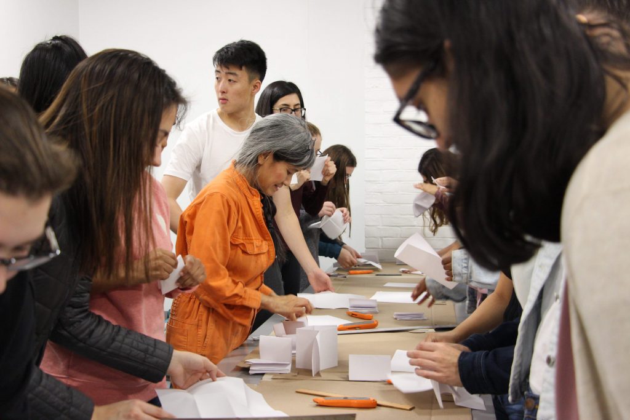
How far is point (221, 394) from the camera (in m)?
1.26
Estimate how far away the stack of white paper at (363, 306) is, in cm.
243.8
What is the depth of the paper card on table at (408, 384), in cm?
146.1
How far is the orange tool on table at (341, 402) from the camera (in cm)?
134.6
